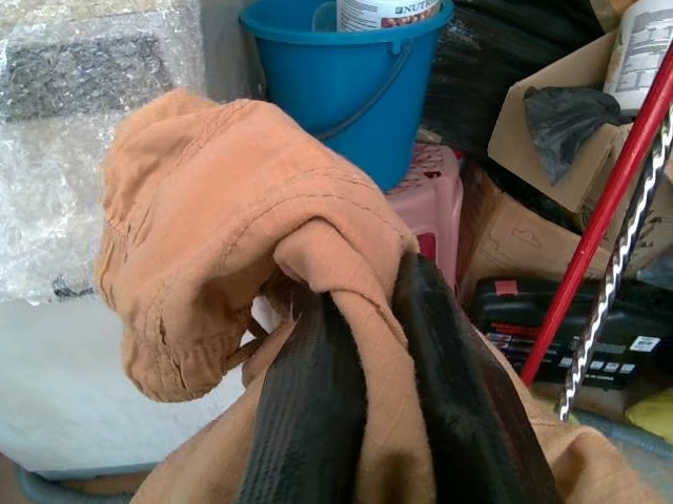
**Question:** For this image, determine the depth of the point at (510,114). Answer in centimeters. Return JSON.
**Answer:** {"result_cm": 71.3}

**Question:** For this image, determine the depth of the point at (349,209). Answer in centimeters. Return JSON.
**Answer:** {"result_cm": 7.4}

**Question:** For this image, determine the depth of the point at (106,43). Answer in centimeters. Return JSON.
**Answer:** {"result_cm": 32.5}

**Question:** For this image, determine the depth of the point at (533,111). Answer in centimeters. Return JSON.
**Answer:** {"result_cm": 62.3}

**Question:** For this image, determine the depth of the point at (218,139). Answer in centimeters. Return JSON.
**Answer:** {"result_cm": 12.4}

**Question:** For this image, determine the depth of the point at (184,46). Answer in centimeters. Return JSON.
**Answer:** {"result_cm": 33.3}

